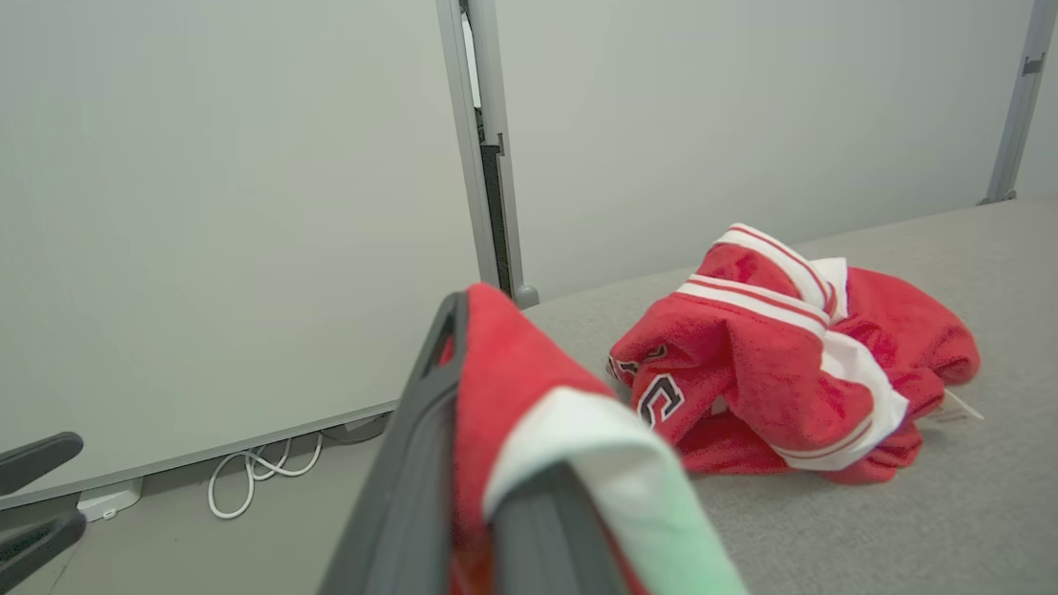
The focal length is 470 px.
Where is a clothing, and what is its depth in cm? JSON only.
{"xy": [788, 361], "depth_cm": 21.6}
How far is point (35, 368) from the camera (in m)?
0.681
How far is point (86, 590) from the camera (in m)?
0.664
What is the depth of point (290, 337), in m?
0.753
